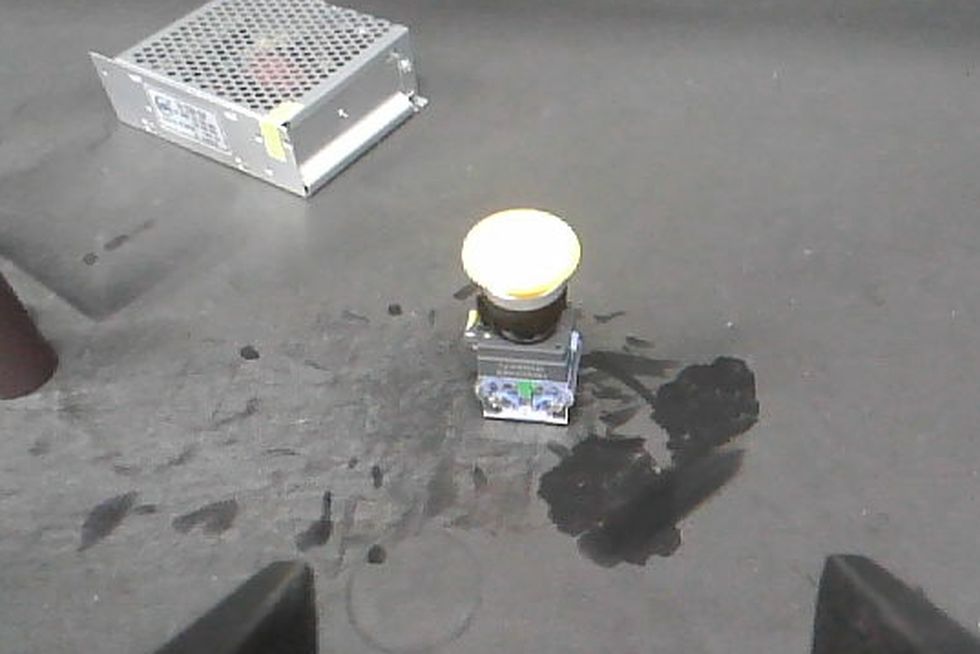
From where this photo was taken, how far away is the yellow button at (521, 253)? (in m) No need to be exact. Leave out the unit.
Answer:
0.30
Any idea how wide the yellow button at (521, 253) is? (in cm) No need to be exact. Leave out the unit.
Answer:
4
